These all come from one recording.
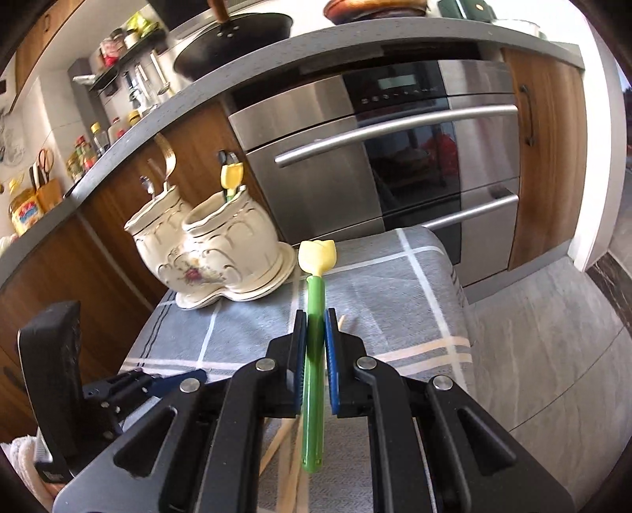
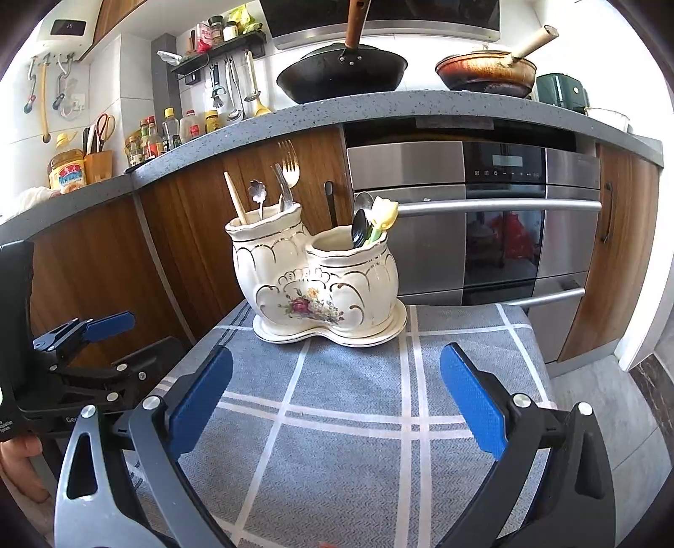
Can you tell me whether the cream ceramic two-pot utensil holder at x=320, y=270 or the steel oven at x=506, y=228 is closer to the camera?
the cream ceramic two-pot utensil holder
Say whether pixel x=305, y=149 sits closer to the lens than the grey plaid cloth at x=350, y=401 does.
no
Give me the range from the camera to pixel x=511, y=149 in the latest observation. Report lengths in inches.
around 13.6 inches
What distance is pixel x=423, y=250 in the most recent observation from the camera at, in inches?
around 17.9 inches
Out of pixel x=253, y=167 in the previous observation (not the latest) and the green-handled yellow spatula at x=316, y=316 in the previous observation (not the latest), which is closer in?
the green-handled yellow spatula at x=316, y=316 in the previous observation (not the latest)
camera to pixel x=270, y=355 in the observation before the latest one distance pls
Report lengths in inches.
around 3.4 inches
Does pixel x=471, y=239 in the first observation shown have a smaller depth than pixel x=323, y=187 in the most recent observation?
no
